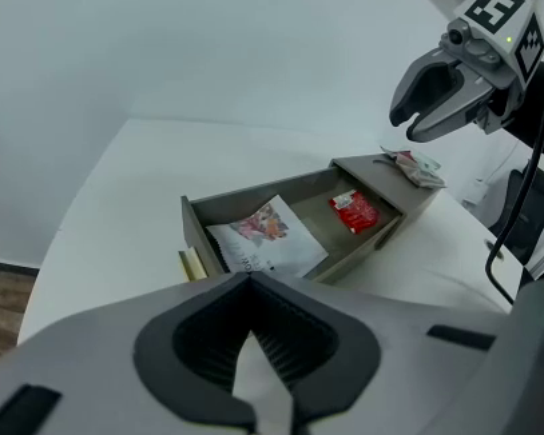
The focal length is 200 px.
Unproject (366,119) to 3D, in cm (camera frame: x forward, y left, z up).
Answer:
(60.6, -33.1, 31.9)

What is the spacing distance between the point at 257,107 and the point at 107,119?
37.2 cm

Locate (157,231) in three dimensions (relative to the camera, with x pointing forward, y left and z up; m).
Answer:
(0.192, 0.118, -0.018)

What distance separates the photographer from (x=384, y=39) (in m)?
0.41

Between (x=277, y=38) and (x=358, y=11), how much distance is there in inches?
9.90

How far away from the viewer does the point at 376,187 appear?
0.24 metres

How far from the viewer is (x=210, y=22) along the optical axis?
276 mm

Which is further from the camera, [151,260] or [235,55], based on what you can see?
[235,55]

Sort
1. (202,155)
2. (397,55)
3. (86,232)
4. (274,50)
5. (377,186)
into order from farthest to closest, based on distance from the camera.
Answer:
(397,55), (274,50), (202,155), (377,186), (86,232)

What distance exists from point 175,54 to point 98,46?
171 millimetres

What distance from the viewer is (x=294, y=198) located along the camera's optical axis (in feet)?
0.84

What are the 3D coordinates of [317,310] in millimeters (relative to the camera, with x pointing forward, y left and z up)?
(78, -18, -36)

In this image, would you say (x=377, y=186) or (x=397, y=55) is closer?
(x=377, y=186)

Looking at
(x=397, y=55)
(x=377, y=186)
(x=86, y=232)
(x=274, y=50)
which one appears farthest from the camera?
(x=397, y=55)

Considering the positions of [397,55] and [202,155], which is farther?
[397,55]

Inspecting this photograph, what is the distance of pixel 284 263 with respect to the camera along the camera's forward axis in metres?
0.19

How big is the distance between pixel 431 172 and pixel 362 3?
46.4 cm

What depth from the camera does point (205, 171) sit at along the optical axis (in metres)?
0.29

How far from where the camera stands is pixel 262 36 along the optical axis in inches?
13.11

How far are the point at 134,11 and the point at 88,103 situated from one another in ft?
0.75

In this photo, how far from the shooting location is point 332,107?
0.53 meters

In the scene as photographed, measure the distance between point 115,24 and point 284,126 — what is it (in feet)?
1.56

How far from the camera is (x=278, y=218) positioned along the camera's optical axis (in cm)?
22.4
